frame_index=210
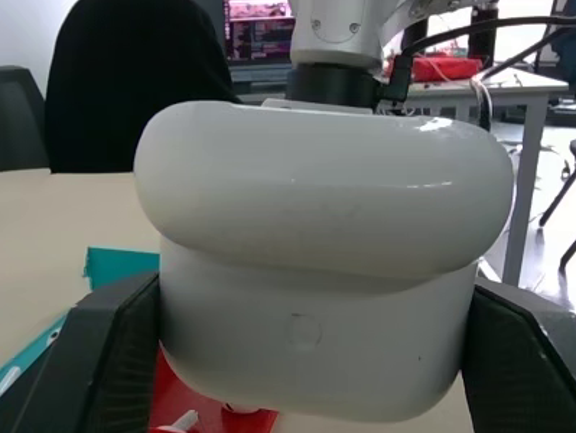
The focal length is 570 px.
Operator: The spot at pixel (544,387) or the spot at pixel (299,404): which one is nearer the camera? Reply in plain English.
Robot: The spot at pixel (544,387) is nearer.
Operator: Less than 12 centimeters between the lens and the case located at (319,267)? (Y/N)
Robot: Y
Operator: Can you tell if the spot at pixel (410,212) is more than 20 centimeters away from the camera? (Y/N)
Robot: N
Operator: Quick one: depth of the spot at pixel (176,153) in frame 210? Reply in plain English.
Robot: About 8 centimeters.
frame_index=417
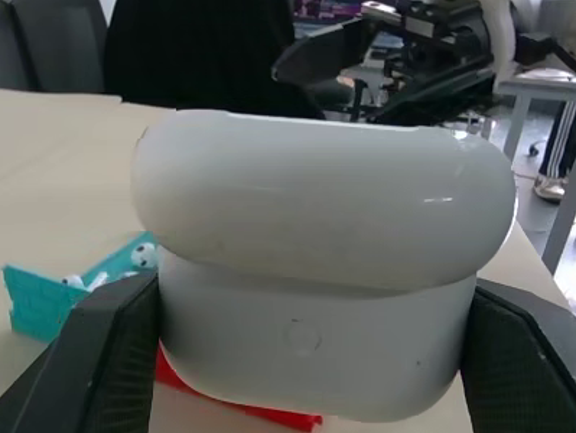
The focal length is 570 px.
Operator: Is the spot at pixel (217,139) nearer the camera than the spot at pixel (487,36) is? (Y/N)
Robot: Y
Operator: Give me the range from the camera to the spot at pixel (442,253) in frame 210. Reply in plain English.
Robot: That's 8 centimeters.
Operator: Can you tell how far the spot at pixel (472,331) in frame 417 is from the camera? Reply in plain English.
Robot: Somewhere near 9 centimeters.
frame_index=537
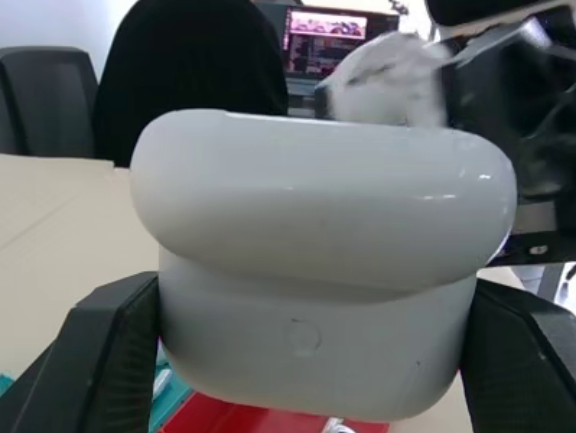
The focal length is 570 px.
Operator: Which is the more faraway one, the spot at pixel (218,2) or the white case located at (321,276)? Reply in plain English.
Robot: The spot at pixel (218,2) is more distant.
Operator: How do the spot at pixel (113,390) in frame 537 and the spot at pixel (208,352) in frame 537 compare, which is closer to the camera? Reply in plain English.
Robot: It looks like the spot at pixel (113,390) in frame 537 is nearer.
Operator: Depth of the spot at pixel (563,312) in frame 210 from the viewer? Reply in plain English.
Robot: Maybe 8 centimeters.
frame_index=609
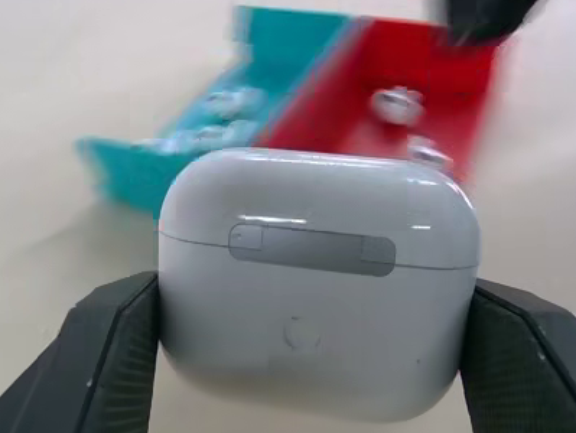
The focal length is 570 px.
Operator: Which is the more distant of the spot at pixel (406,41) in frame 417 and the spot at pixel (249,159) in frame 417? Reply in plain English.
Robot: The spot at pixel (406,41) in frame 417 is further.
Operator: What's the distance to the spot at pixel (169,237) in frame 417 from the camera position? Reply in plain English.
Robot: Estimated at 8 centimeters.
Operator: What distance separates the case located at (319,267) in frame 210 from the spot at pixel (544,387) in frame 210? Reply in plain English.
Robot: approx 3 centimeters
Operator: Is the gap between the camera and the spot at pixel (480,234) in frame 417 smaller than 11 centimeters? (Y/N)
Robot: Y
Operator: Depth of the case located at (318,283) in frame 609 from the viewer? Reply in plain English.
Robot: I'd estimate 9 centimeters.
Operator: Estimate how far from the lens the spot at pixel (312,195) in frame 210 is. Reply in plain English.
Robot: Looks like 8 centimeters.
